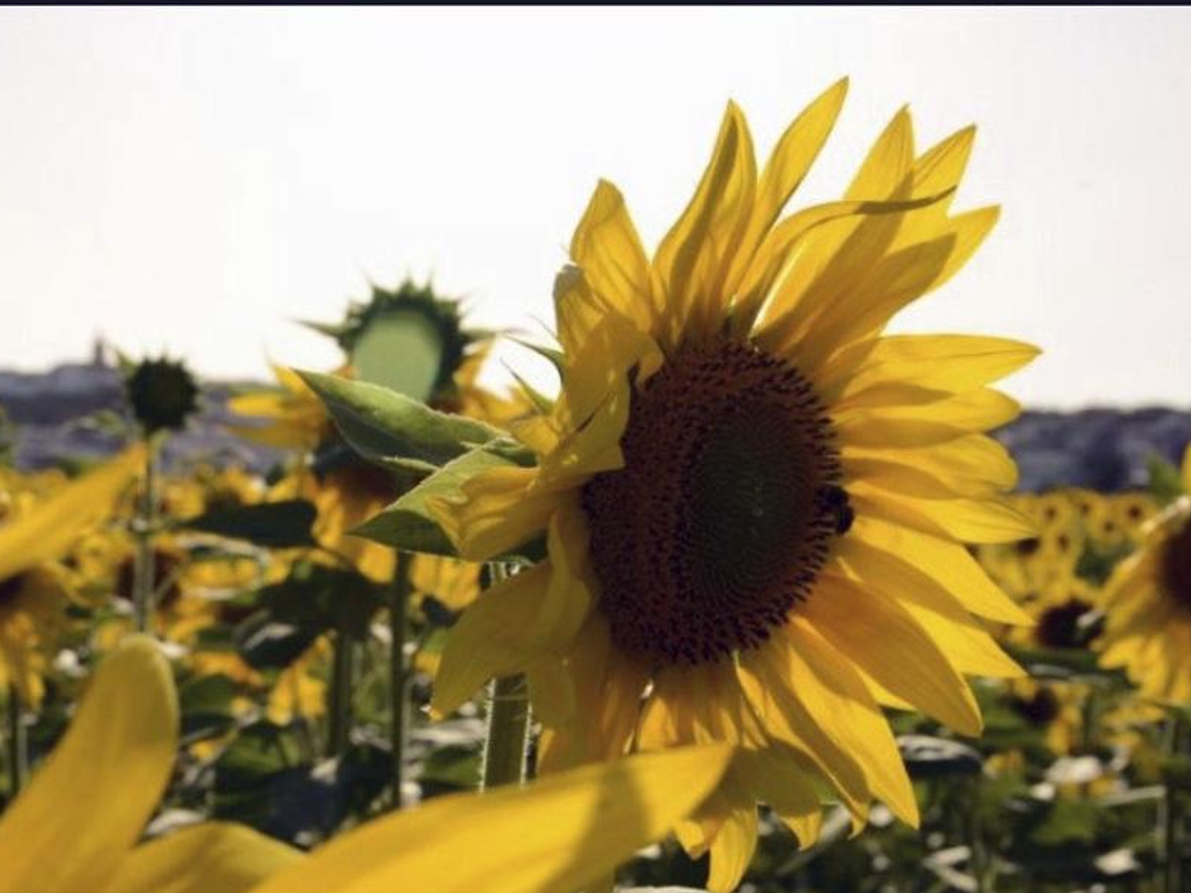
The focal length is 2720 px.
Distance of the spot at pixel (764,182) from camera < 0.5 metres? no
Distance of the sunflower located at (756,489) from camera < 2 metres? yes
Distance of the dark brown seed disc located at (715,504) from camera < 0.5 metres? no
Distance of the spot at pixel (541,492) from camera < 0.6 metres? no
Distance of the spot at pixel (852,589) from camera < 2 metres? yes
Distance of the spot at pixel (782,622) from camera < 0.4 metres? no
